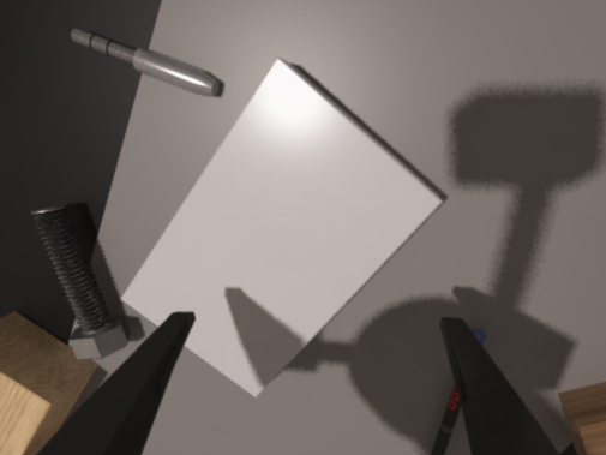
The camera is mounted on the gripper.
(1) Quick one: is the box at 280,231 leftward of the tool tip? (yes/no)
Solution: Yes
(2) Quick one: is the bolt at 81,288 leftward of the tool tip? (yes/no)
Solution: Yes
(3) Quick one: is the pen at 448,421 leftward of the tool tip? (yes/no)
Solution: No
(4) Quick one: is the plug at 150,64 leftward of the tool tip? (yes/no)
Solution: Yes
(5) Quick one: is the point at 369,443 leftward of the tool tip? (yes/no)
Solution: No
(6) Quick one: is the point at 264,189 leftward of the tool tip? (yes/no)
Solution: Yes
